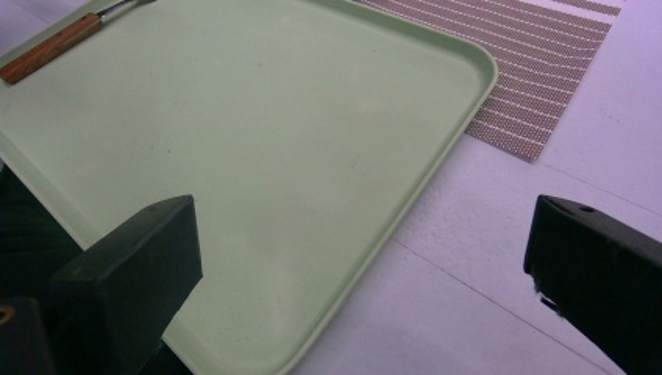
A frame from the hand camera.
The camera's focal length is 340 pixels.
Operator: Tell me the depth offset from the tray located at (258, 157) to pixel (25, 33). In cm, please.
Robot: 11.9 centimeters
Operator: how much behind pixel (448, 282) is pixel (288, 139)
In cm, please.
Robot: 5.6 centimeters
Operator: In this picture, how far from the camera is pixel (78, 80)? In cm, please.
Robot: 29.3 centimeters
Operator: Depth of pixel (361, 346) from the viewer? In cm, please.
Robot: 16.4 centimeters
